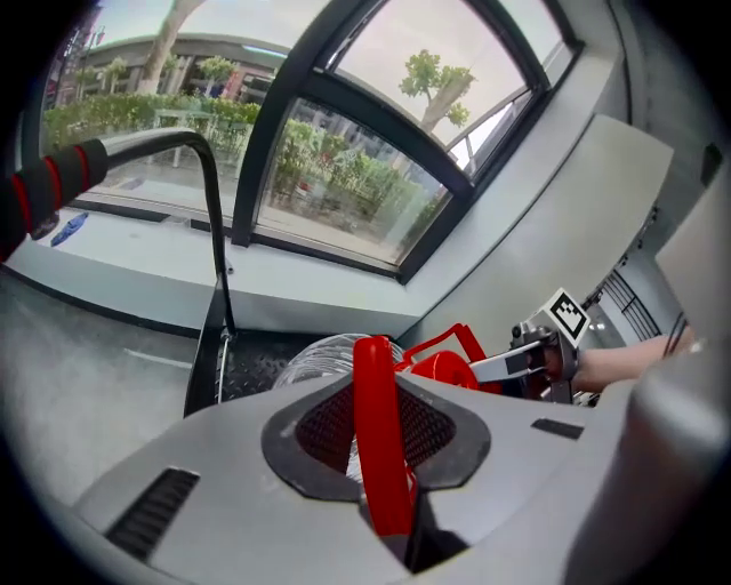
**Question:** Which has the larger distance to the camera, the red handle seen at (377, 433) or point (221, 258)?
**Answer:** point (221, 258)

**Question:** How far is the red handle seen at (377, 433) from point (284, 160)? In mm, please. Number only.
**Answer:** 821

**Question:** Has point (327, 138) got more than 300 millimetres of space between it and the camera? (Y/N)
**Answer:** Y

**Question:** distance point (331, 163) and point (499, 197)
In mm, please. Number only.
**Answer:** 779

